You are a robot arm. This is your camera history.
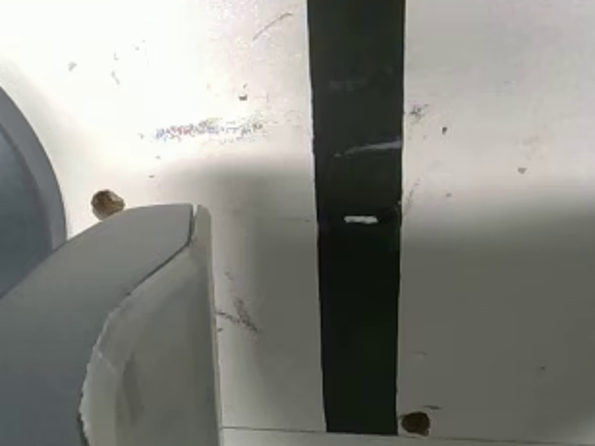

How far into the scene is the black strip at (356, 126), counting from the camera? 17.5 centimetres.
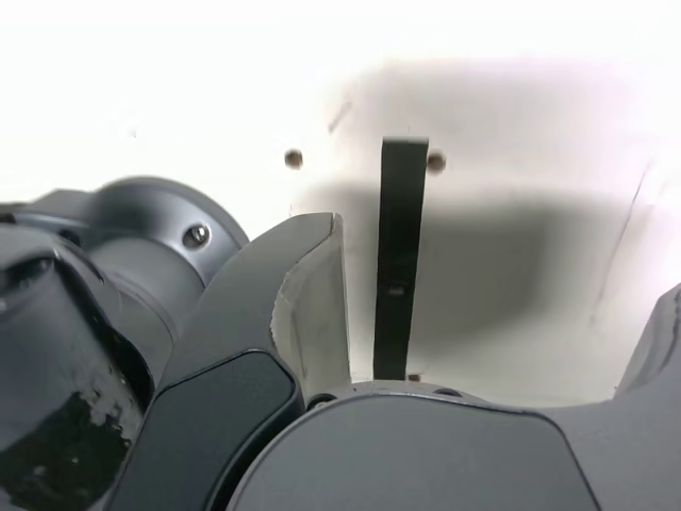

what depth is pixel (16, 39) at 18.1 centimetres.
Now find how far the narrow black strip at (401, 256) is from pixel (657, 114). 11.9 centimetres.
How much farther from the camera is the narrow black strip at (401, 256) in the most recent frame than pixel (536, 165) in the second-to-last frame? 3.4 centimetres.
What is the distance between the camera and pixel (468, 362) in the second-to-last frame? 20.2 centimetres.
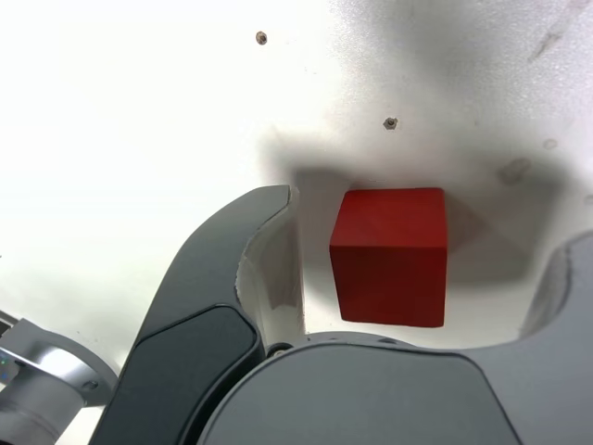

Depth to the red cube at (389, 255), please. 11.9 centimetres.
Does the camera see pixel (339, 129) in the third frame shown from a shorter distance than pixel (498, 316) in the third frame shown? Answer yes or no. Yes.
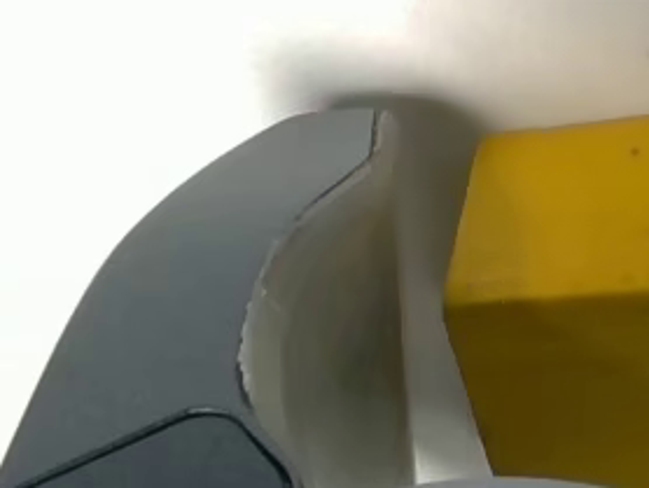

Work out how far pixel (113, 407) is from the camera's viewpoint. 7.8 centimetres.
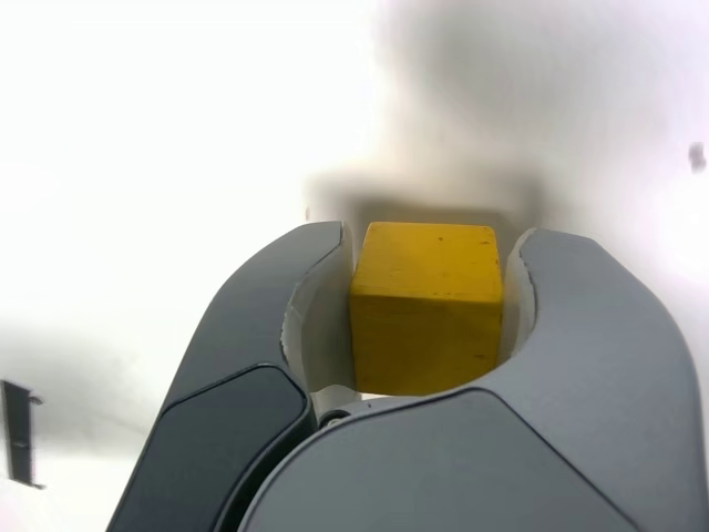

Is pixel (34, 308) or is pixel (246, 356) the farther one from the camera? Pixel (34, 308).
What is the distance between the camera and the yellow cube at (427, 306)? 11.0 centimetres.
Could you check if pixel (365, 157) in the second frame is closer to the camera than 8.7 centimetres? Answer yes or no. No.
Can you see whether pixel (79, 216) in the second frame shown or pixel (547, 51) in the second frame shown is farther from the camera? Pixel (79, 216) in the second frame shown.
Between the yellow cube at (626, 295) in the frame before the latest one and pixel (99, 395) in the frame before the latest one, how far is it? 6.0 centimetres.
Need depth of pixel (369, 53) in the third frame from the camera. 12.5 centimetres.
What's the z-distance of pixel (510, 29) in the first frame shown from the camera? 16.4 centimetres.
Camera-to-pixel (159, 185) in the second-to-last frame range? 16.6 centimetres.
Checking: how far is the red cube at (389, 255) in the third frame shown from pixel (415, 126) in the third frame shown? 5.2 centimetres.
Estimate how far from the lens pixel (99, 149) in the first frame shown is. 18.1 centimetres.
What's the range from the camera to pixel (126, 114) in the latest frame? 16.6 centimetres.
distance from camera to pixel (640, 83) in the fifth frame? 13.4 centimetres.
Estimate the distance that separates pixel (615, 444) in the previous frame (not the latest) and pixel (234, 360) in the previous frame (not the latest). 6.1 centimetres.
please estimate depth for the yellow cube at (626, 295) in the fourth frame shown 10.5 centimetres.
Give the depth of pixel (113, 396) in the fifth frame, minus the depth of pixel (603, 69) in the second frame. 11.9 centimetres.
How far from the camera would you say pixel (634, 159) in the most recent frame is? 14.6 centimetres.
